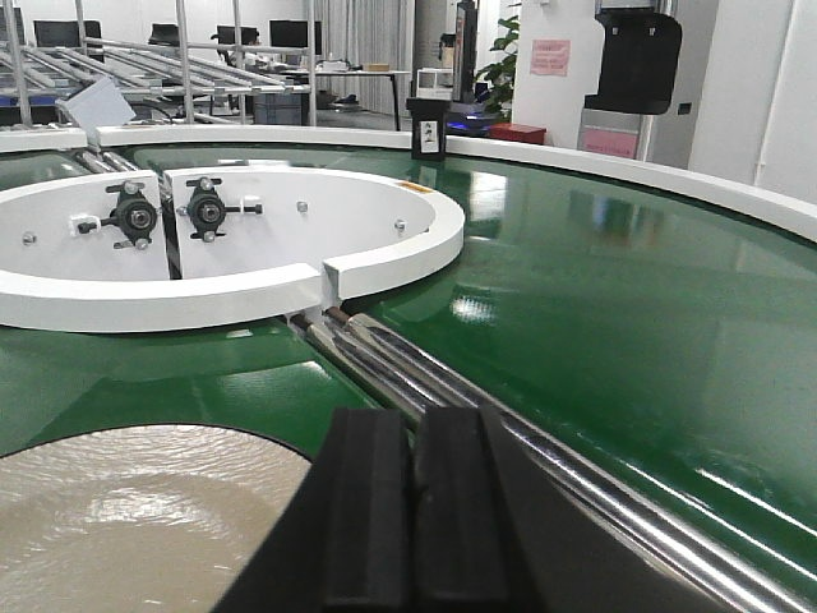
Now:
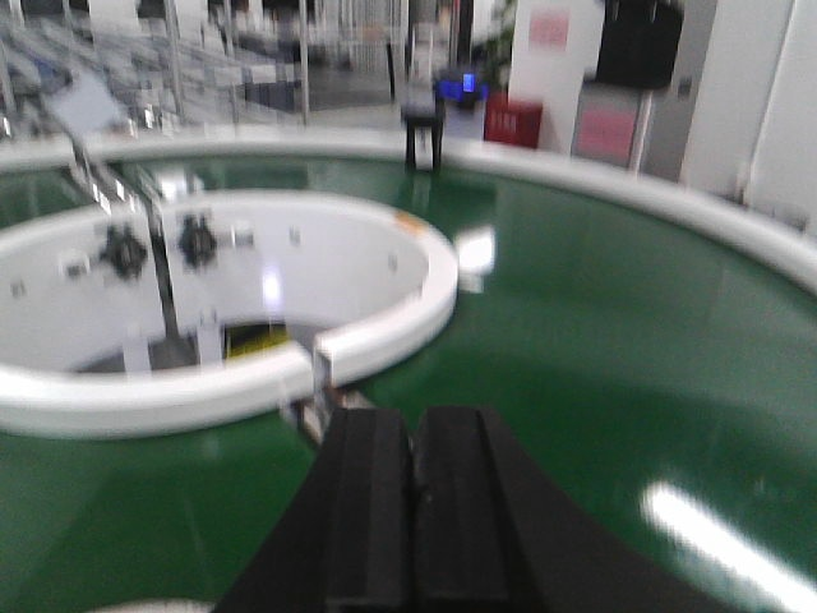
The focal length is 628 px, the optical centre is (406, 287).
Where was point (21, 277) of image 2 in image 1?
[31, 229]
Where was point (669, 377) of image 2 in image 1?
[679, 304]
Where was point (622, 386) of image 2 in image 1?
[631, 309]
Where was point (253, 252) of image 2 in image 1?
[261, 219]
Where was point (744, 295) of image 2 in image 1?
[752, 247]
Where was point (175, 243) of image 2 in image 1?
[184, 208]
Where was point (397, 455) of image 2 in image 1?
on the gripper
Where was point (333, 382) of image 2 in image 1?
[342, 299]
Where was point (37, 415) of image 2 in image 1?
[45, 311]
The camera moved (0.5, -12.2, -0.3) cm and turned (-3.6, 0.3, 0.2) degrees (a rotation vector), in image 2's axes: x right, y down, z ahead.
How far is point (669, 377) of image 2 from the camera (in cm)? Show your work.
Match in image 1: (679, 304)
Lens distortion: small
With the camera's turn undone = (679, 304) rotated by (3.6, -0.3, -0.2) degrees = (675, 264)
Parallax in y = 264 - 377 = -113 px
Pixels from centre = 264 - 287 = -23 px
Depth = (focal length × move down - pixels from centre × move ahead) / parallax = (628 × (-12.2) - (-23) × (-0.3)) / (-113) = (-7661.6 - 6.9) / (-113) = -7668.5 / (-113) = 67.9 cm
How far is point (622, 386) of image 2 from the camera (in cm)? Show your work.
Match in image 1: (631, 309)
Lens distortion: small
With the camera's turn undone = (631, 309) rotated by (3.6, -0.3, -0.2) degrees = (627, 269)
Parallax in y = 269 - 386 = -117 px
Pixels from centre = 269 - 287 = -18 px
Depth = (focal length × move down - pixels from centre × move ahead) / parallax = (628 × (-12.2) - (-18) × (-0.3)) / (-117) = (-7661.6 - 5.4) / (-117) = -7667 / (-117) = 65.5 cm
